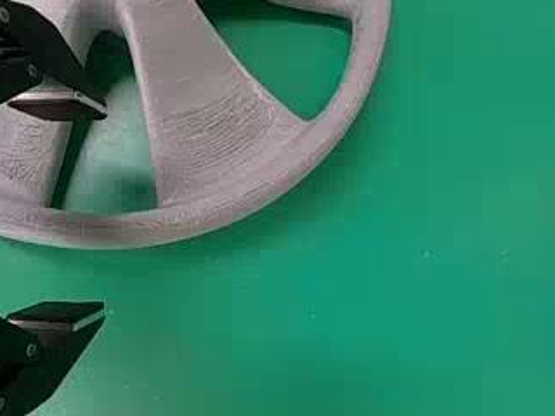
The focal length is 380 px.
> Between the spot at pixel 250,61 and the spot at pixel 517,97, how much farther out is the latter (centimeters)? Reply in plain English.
Along the depth axis, the spot at pixel 517,97 lies beyond the spot at pixel 250,61 by 4.2 cm.
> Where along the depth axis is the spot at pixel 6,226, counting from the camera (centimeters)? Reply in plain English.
The spot at pixel 6,226 appears at a camera distance of 16.8 cm.
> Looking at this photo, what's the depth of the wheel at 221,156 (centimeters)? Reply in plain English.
Measured from the camera, the wheel at 221,156 is 20.1 cm away.
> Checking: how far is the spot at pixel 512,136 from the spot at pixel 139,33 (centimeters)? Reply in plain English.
The distance of the spot at pixel 512,136 from the spot at pixel 139,33 is about 25.2 cm.
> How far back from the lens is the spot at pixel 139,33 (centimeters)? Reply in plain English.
Measured from the camera, the spot at pixel 139,33 is 18.8 cm away.
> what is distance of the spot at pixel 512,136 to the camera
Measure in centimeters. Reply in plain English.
The camera is separated from the spot at pixel 512,136 by 26.7 cm.
